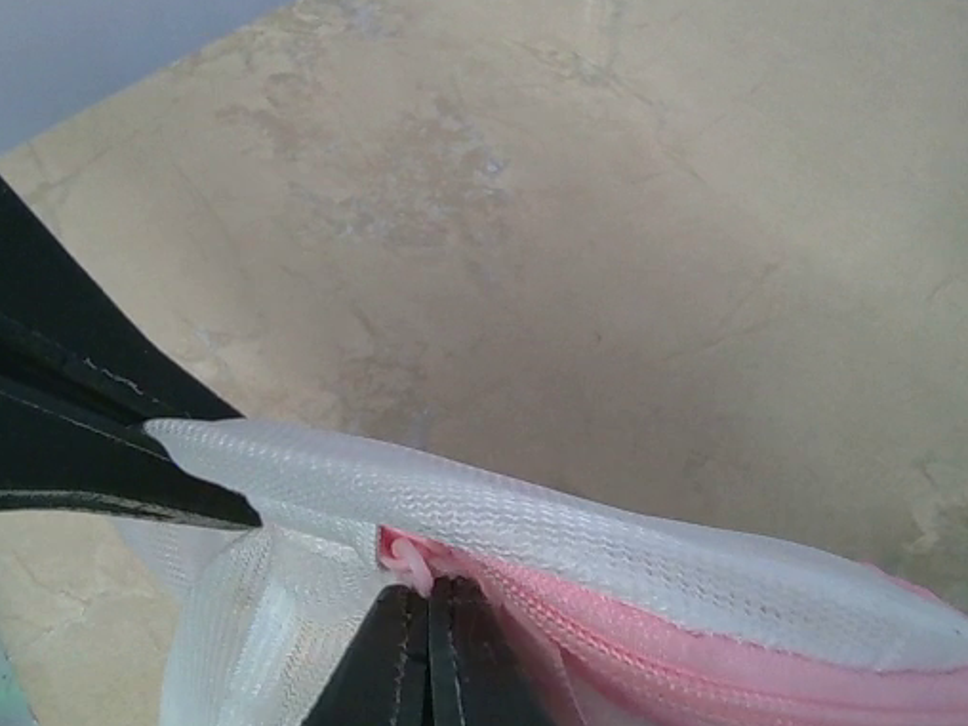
Q: Looking through the gripper camera, what's the vertical distance between the gripper's aim line and the bag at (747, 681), in meters? Answer in JSON. Count up as positive.
A: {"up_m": -0.014}
Q: So is the bag left of the fingers, or right of them? Answer in JSON.
A: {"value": "right"}
